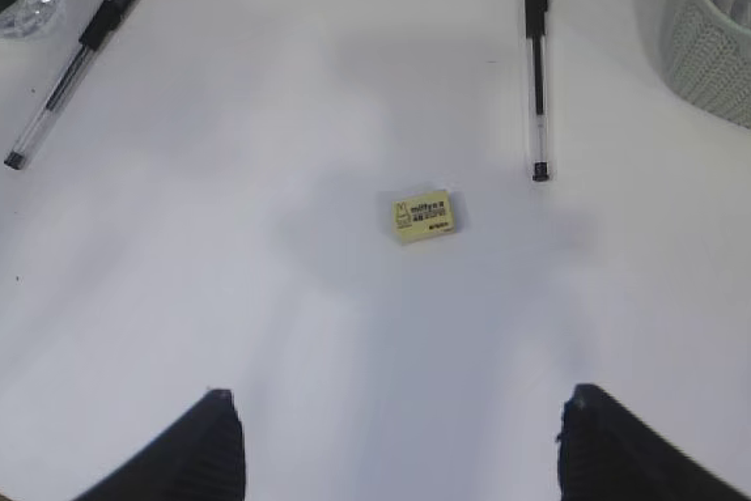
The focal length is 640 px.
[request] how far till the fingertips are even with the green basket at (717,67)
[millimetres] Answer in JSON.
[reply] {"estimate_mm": 198}
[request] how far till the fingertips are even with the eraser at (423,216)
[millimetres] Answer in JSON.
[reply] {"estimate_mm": 220}
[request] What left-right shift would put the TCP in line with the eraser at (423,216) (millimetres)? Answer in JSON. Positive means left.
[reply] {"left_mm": -17}
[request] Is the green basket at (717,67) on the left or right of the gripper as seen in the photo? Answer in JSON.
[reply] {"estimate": "right"}
